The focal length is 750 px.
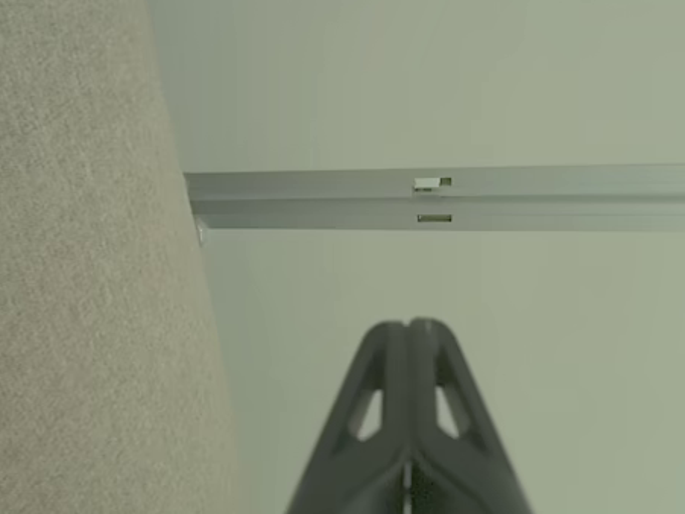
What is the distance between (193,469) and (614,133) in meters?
0.450

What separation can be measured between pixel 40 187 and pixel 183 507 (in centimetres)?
19.8

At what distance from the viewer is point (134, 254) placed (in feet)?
1.136

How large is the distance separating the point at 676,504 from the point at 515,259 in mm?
362

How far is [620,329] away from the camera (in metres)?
0.722

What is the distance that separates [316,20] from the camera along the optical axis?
64.4 centimetres

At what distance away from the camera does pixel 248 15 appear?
2.145 ft

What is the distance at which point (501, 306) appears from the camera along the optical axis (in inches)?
28.80

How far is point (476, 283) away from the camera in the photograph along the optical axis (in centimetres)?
72.6

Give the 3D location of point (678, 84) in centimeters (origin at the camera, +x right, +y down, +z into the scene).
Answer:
(28.0, -14.3, 61.2)

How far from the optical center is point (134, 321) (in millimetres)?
343

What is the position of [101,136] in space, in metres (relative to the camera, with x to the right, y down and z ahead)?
(-0.100, -0.050, 0.320)

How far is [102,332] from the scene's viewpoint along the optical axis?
31.3 cm

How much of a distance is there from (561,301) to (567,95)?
203 mm

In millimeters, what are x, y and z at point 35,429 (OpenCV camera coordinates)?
(-108, 61, 264)

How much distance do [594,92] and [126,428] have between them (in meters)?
0.478

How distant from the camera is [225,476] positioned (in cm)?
45.7
